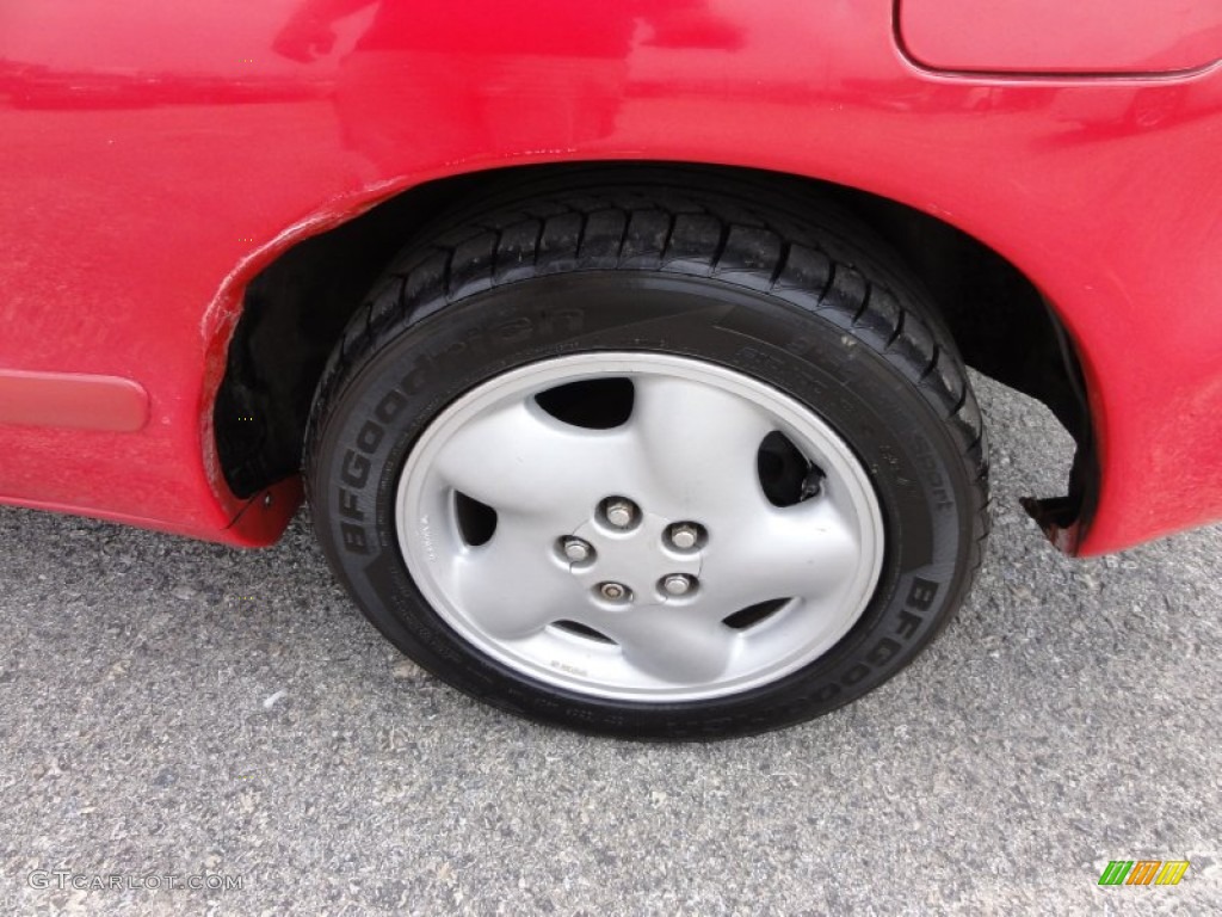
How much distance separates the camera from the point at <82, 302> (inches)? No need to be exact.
50
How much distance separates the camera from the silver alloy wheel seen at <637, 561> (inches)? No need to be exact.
54
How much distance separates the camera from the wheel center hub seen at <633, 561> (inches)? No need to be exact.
54
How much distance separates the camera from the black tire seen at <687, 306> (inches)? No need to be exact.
47
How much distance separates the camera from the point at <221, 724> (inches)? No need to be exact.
61
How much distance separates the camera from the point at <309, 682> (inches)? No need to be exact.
62
